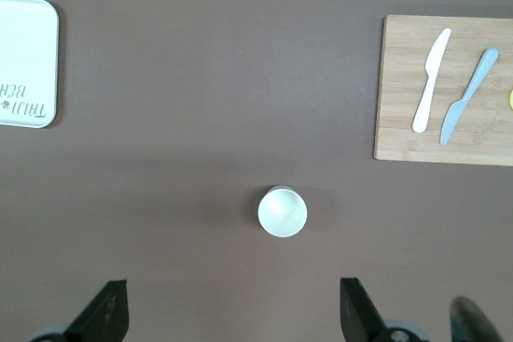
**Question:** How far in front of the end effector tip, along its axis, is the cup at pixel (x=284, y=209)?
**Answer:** 39.5 centimeters

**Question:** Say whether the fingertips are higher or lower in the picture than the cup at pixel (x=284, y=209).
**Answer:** lower

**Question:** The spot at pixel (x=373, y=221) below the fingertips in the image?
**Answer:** no

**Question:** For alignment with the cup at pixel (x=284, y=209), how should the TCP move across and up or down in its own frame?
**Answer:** right: 5.5 centimeters, then down: 7.5 centimeters

